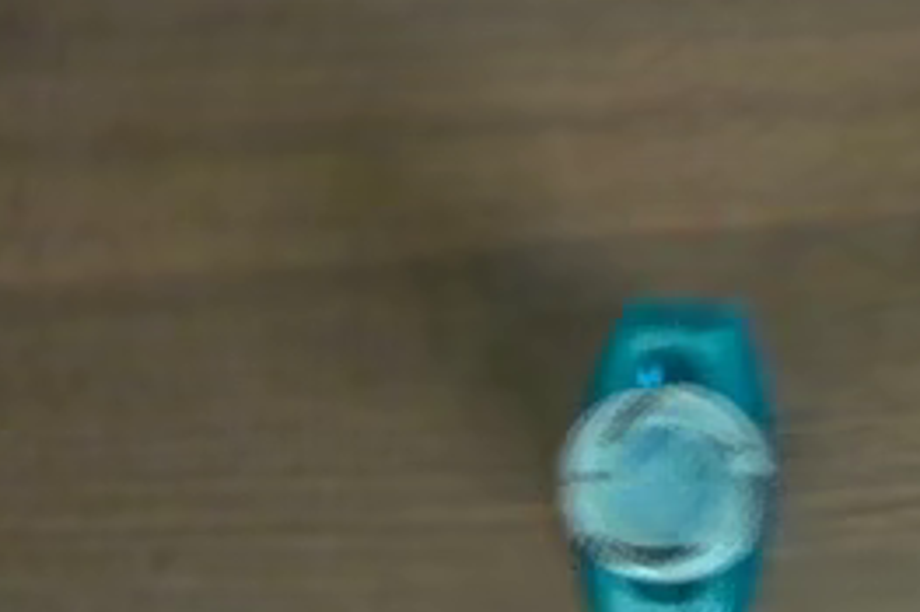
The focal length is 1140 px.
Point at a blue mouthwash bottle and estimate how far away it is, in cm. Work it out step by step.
Position in the image: (666, 456)
Edges: (561, 487), (771, 487)
Size in pixels = 771 - 561 = 210 px
Actual size ~ 3.4 cm
Depth = focal length * actual size / size in pixels = 1140 * 3.4 / 210 = 18.5 cm
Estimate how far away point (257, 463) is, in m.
0.362
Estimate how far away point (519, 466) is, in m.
0.357
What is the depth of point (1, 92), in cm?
37.9
